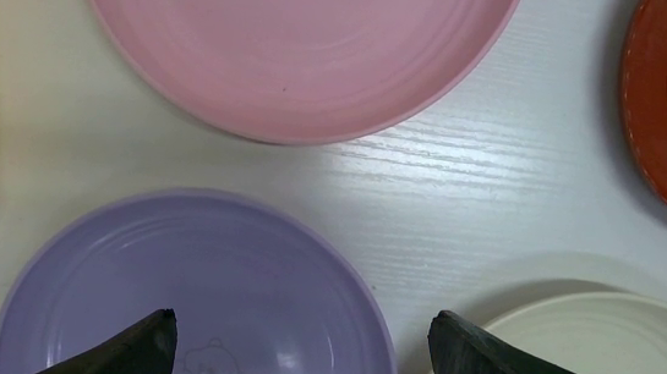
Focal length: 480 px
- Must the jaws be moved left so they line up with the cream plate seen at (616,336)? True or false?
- false
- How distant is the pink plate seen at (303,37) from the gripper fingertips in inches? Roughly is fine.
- 6 inches
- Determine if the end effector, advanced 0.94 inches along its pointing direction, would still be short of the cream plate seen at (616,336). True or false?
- true
